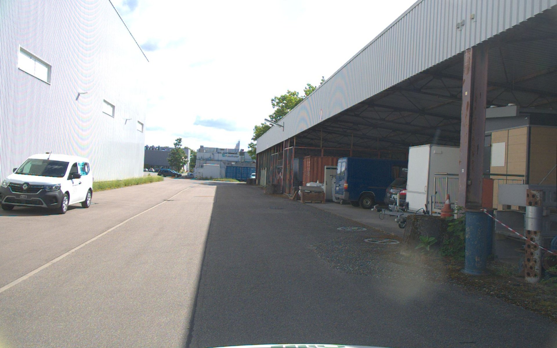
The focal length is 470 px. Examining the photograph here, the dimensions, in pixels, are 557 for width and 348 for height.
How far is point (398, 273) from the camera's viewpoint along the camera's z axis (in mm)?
7407

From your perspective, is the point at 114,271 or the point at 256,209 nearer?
the point at 114,271

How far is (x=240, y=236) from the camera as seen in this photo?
1138 centimetres

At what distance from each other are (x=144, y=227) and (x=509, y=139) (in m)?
9.60

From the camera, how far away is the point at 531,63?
1496 cm

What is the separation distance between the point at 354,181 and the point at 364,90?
6746mm

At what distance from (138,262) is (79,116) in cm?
2671

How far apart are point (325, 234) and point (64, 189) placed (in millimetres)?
8365

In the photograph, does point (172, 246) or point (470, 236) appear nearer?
point (470, 236)

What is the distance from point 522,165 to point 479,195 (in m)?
2.14

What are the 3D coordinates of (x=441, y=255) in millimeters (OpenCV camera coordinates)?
(2868, 1464, 8479)

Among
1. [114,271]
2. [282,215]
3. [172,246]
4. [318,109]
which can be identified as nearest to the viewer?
[114,271]

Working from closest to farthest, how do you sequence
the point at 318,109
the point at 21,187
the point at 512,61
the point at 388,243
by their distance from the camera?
the point at 388,243 < the point at 21,187 < the point at 512,61 < the point at 318,109

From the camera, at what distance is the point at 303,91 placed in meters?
69.7

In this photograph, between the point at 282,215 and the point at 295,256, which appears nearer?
the point at 295,256

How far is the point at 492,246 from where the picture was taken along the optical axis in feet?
28.5

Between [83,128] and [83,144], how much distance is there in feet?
3.58

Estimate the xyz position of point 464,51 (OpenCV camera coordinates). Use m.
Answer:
(3.62, -2.28, 9.36)

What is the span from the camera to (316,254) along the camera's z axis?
9.07 m

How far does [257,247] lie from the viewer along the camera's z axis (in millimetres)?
9719

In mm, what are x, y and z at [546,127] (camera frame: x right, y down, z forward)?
(5828, -922, 10378)

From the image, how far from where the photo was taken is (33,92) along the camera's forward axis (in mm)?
23894

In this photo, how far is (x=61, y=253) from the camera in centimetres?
879
